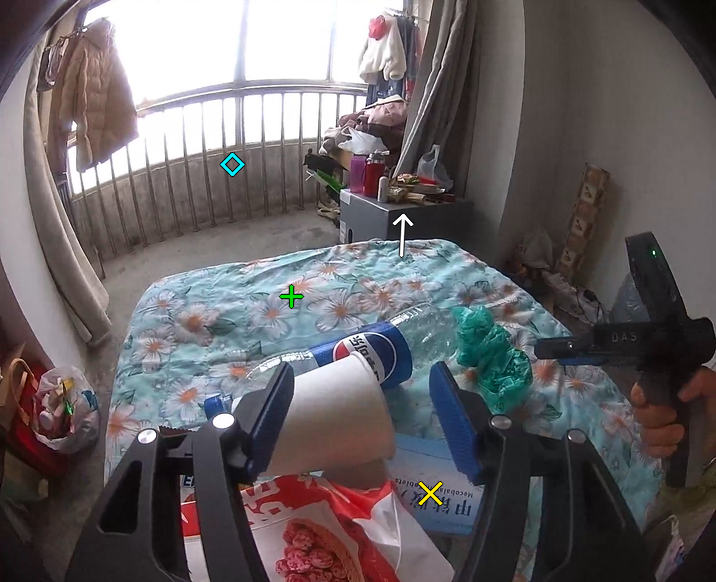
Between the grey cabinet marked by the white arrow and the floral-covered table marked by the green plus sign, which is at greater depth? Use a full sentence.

Of the two, the grey cabinet marked by the white arrow and the floral-covered table marked by the green plus sign, the farther is the grey cabinet.

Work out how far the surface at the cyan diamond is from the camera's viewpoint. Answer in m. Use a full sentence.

The camera sees the surface at the cyan diamond at a depth of 1.701 m.

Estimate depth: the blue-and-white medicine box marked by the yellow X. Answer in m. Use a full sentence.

The estimated depth of the blue-and-white medicine box marked by the yellow X from the camera is 0.143 m.

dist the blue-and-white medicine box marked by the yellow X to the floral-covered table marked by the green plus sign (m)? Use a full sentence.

The distance from the blue-and-white medicine box marked by the yellow X to the floral-covered table marked by the green plus sign is 0.261 m.

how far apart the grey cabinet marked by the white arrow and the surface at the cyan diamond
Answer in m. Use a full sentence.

As the crow flies, the grey cabinet marked by the white arrow to the surface at the cyan diamond is 1.472 m.

